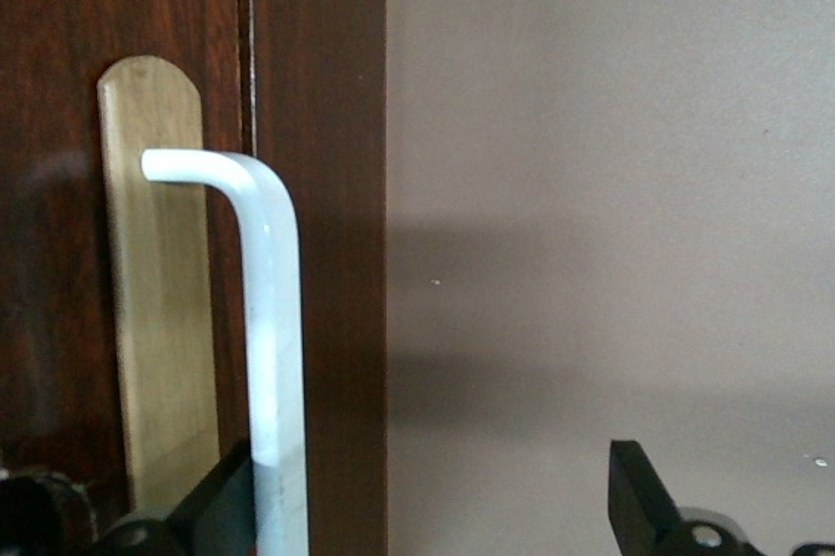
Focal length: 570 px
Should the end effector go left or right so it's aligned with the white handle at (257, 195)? left
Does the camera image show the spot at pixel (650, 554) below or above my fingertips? below
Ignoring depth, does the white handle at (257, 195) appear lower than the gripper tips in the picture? no
